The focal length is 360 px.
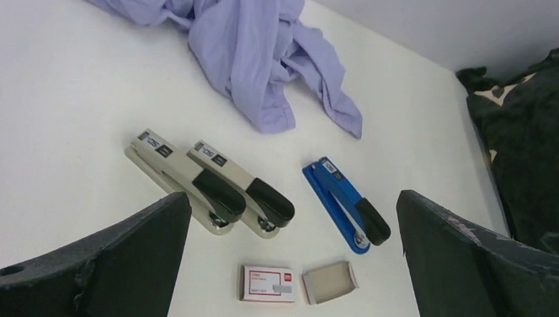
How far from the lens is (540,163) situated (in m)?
0.654

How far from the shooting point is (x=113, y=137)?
42.6cm

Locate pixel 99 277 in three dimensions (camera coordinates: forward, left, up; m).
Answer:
(0.083, 0.040, -0.027)

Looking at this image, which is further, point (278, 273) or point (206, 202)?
point (278, 273)

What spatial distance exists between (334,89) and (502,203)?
1.560ft

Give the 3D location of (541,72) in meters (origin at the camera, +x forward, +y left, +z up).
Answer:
(0.724, -0.548, 0.179)

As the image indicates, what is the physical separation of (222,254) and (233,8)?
33.1cm

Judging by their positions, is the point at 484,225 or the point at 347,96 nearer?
the point at 347,96

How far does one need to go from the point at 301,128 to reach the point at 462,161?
1.315 feet

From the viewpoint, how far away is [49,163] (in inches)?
15.14

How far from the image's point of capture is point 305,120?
1.906ft

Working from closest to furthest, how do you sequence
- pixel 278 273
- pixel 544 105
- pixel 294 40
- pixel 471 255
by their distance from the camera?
pixel 471 255 → pixel 278 273 → pixel 294 40 → pixel 544 105

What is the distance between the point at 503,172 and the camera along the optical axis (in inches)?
28.97

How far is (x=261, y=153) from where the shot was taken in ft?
1.693

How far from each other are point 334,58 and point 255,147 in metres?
0.198

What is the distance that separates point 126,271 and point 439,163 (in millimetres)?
712

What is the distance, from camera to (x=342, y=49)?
70.4 centimetres

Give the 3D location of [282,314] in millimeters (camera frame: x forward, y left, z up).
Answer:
(438, -4, -186)

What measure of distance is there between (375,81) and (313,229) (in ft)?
1.172

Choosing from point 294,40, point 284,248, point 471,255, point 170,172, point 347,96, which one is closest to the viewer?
point 471,255

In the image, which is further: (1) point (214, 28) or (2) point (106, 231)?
(1) point (214, 28)

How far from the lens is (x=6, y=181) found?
360 millimetres

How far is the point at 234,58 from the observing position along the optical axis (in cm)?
48.7
